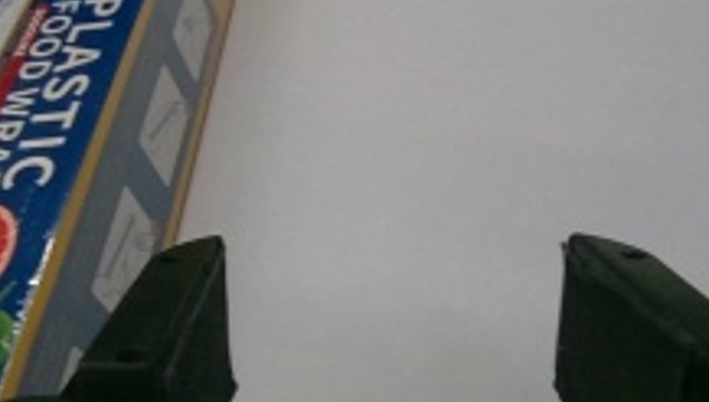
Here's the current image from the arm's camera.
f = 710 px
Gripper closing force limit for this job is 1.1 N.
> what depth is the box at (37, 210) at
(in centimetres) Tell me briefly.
Relative to the camera, the box at (37, 210) sits at a depth of 17.7 cm.
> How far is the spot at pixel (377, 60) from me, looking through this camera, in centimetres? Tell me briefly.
The depth of the spot at pixel (377, 60) is 27.4 cm.
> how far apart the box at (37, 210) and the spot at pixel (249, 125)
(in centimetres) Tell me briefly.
Straight-line distance, the box at (37, 210) to the spot at pixel (249, 125): 10.2 cm.
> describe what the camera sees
Two dark gripper fingers sit over a plain whitish surface, with a blue and grey plastic food wrap box on the left.
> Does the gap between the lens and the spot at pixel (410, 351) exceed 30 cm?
No
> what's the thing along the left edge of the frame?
box of plastic food wrap
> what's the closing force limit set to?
The closing force limit is 1.1 N.
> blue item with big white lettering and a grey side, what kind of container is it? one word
box
